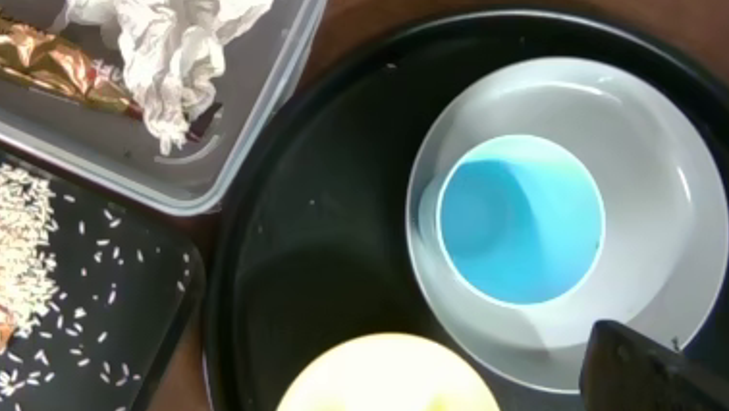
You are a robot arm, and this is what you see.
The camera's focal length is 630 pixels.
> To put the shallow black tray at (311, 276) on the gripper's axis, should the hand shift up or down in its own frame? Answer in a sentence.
To aim directly at the shallow black tray at (311, 276), the end effector must shift, in its own frame, down.
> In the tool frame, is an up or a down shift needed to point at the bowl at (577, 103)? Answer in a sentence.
In the gripper frame, pointing straight at the bowl at (577, 103) requires the gripper to move down.
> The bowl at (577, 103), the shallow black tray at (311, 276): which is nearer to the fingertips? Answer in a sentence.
Looking at the bowl at (577, 103) and the shallow black tray at (311, 276), the one closer to the robot's fingers is the shallow black tray.
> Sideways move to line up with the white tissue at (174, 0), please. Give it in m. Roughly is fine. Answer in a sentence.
Measured left/right from the fingertips, the white tissue at (174, 0) sits 0.06 meters to the left.
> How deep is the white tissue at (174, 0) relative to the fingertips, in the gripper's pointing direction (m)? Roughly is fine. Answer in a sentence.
The fingertips would come level with the white tissue at (174, 0) after a forward move of 0.27 meters.
